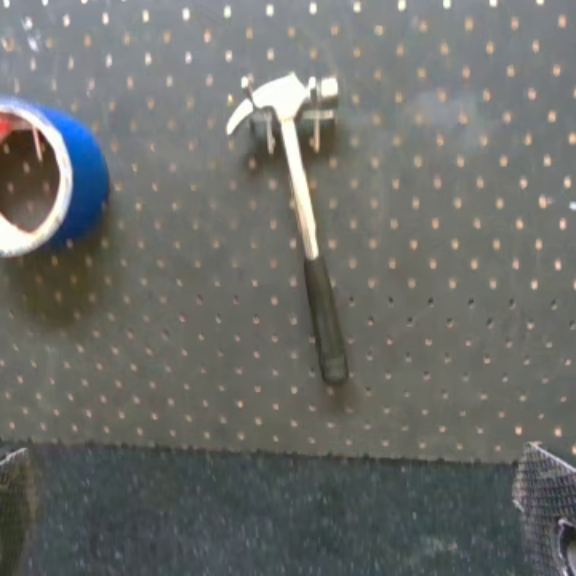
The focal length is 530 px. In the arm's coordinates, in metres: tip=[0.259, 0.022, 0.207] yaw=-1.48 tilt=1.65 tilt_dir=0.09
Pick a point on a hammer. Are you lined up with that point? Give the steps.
Hammer: at (303, 210)
Spot straight below the gripper: below the picture
Error right in the picture ≈ 0.012 m
Error up in the picture ≈ 0.239 m
Picture right, in the arm's axes = (cos(yaw), sin(yaw)) = (cos(-1.48), sin(-1.48)) = (0.091, -0.996)
Picture up, in the arm's axes = (-sin(yaw), cos(yaw)) = (0.996, 0.091)
Move = error right * picture right + error up * picture up = 0.012 * (0.091, -0.996) + 0.239 * (0.996, 0.091) = (0.239, 0.010) m
Goal = tip + move = (0.259, 0.022) + (0.239, 0.010) = (0.498, 0.032) m
Distance to move = sqrt(0.239^2 + 0.010^2) = 0.239 m
Lined up (within 0.02 m)? 0.239 >= 0.02, so no
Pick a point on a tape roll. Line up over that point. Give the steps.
Tape roll: at (16, 178)
Spot straight below the gripper: below the picture
Error right in the picture ≈ -0.179 m
Error up in the picture ≈ 0.269 m
Picture right, in the arm's axes = (cos(yaw), sin(yaw)) = (cos(-1.48), sin(-1.48)) = (0.091, -0.996)
Picture up, in the arm's axes = (-sin(yaw), cos(yaw)) = (0.996, 0.091)
Move = error right * picture right + error up * picture up = -0.179 * (0.091, -0.996) + 0.269 * (0.996, 0.091) = (0.252, 0.203) m
Goal = tip + move = (0.259, 0.022) + (0.252, 0.203) = (0.511, 0.225) m
Distance to move = sqrt(0.252^2 + 0.203^2) = 0.324 m
Lined up before the move (within 0.02 m)? 0.324 >= 0.02, so no
